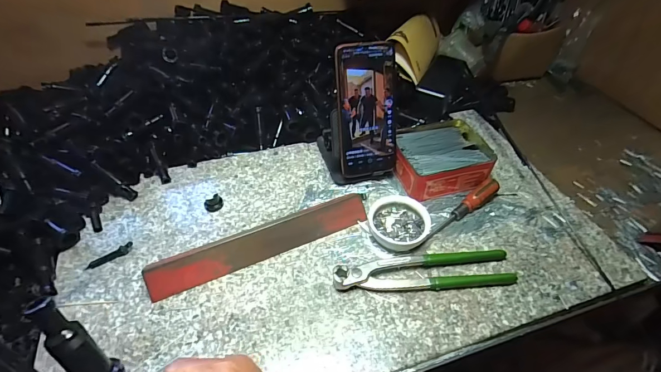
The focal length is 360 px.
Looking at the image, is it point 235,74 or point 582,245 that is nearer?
point 582,245

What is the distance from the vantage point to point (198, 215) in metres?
0.47

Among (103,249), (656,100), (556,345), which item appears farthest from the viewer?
(556,345)

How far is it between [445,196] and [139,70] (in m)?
0.49

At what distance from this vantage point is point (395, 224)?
44.9 centimetres

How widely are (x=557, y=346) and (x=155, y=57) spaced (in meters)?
0.95

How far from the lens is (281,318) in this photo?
1.217 ft

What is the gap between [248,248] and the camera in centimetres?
41.5

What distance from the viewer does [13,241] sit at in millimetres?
421

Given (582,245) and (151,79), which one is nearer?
(582,245)

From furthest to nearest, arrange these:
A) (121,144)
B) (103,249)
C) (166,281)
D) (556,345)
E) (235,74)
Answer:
(556,345)
(235,74)
(121,144)
(103,249)
(166,281)

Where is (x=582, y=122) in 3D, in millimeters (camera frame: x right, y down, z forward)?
(478, -121, 684)

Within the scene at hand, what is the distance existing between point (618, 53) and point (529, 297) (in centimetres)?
62.0

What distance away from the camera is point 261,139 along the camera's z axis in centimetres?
58.0

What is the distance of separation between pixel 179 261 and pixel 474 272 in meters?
0.33

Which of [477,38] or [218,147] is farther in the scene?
[477,38]

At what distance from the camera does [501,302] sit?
0.39 meters

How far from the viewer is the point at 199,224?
457 mm

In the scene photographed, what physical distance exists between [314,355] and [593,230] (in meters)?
0.38

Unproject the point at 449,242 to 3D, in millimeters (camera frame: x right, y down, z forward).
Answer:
(146, 70, 443)

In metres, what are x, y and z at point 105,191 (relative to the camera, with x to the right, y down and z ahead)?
(-0.295, 0.007, 0.471)

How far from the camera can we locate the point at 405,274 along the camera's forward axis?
41.1 cm

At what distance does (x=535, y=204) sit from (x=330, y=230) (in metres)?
0.28
